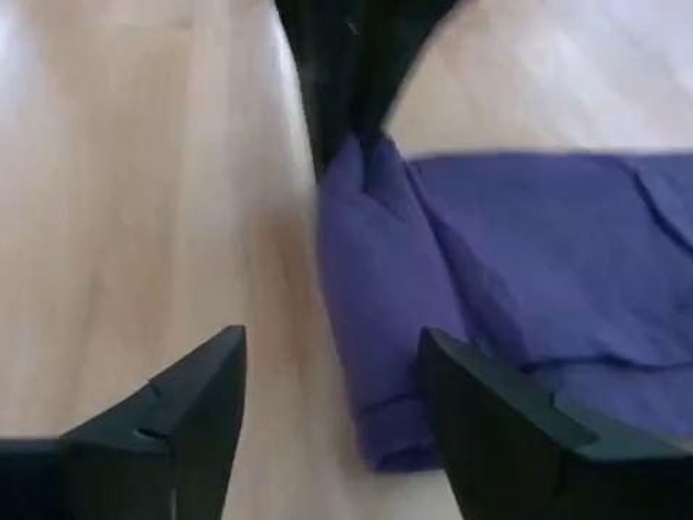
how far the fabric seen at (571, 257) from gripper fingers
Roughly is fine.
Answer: 12 cm
